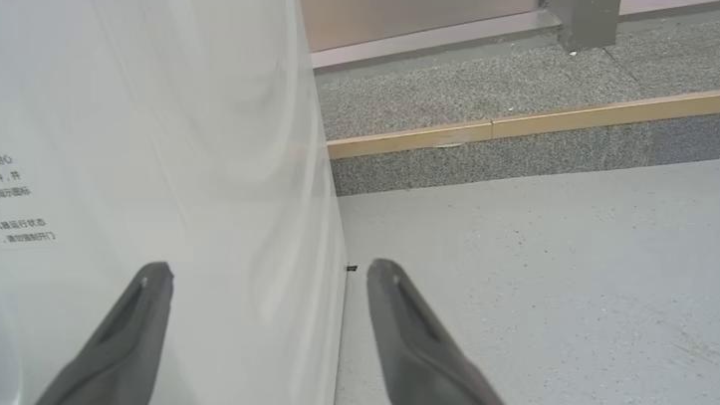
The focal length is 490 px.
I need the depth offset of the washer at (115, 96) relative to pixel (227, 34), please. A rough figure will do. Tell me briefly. Looks like -127 millimetres.
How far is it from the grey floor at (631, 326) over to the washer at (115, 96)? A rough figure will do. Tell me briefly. About 662 millimetres apart.
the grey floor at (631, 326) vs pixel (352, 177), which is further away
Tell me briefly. I'd go with pixel (352, 177).
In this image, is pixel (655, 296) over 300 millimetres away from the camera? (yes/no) Yes.
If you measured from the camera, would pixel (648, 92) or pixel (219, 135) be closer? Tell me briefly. Pixel (219, 135).
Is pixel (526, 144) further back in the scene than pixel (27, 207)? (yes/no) Yes.
